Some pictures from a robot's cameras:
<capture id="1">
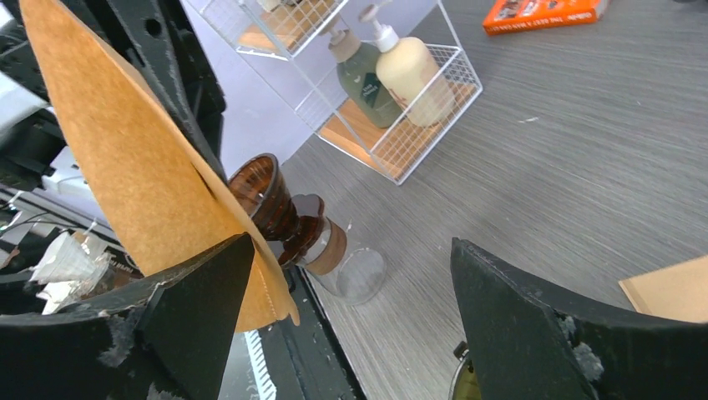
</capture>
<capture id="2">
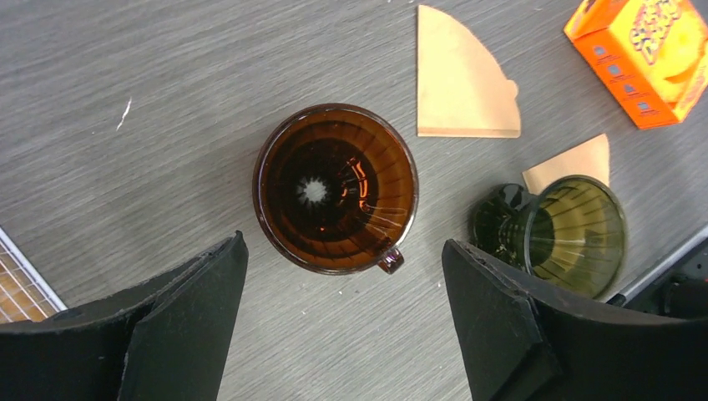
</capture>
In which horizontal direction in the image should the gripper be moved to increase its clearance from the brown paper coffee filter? left
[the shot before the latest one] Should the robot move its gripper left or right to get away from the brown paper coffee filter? right
